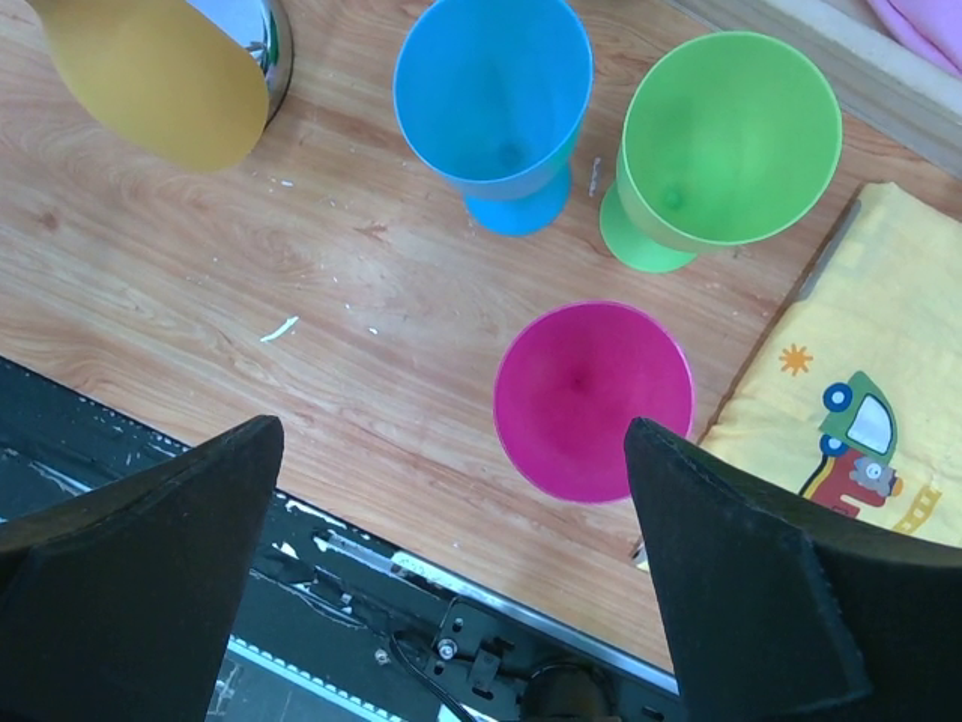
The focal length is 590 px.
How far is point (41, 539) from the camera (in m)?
0.07
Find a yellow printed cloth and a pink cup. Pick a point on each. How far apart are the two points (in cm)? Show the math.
Yellow printed cloth: at (844, 412), depth ~ 36.5 cm
Pink cup: at (595, 364), depth ~ 32.5 cm
Offset across the image ~ 16.8 cm
Depth offset = 36.5 - 32.5 = 4.0 cm
Straight-line distance = sqrt(offset across the image**2 + depth offset**2) = sqrt(16.8**2 + 4.0**2) = 17.3 cm
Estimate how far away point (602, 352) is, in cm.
30.4
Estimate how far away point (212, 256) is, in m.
0.44
